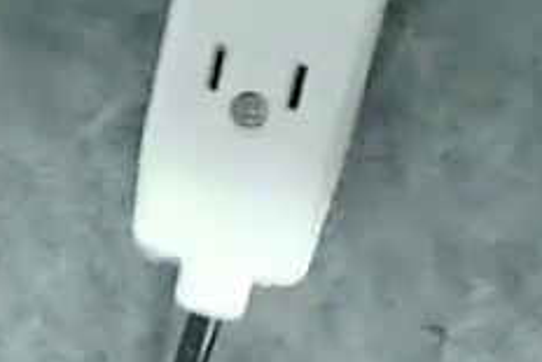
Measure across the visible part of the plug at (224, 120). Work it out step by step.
Actual size ≈ 3.0 cm
Endpoints: (151, 102), (344, 150)
Apparent size = √((344 − 151)² + (150 − 102)²) = 199 px
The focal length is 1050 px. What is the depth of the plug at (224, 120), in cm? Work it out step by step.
Depth = focal length × actual size ÷ apparent size = 1050 × 3.0 ÷ 199 = 15.8 cm
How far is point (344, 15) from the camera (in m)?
0.150
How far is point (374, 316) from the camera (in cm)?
18.2
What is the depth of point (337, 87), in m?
0.153
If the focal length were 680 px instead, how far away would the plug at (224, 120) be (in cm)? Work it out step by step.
Depth = focal length × actual size ÷ apparent size = 680 × 3.0 ÷ 199 = 10.3 cm
